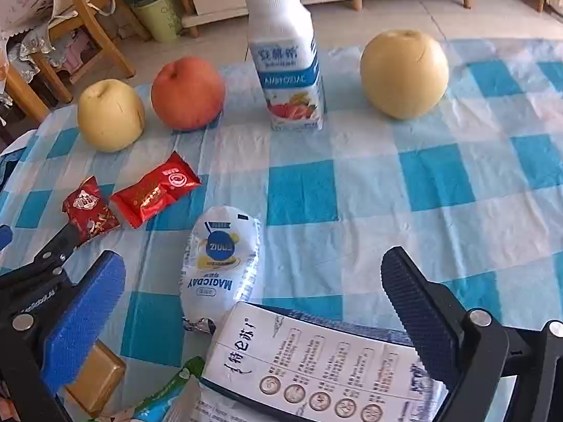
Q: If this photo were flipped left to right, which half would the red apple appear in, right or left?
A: right
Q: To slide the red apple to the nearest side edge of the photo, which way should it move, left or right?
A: left
